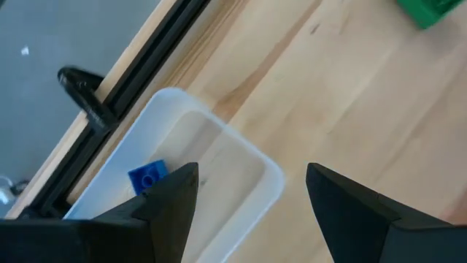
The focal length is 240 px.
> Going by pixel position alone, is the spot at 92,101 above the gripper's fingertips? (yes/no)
yes
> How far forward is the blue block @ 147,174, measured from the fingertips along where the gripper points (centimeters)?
~11.0 centimeters
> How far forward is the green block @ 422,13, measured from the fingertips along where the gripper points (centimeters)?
~15.0 centimeters
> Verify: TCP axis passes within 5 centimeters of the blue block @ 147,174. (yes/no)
no
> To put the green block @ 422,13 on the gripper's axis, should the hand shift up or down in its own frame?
up
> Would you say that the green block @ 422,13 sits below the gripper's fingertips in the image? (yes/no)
no
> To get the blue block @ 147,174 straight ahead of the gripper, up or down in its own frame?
down
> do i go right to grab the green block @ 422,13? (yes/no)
yes
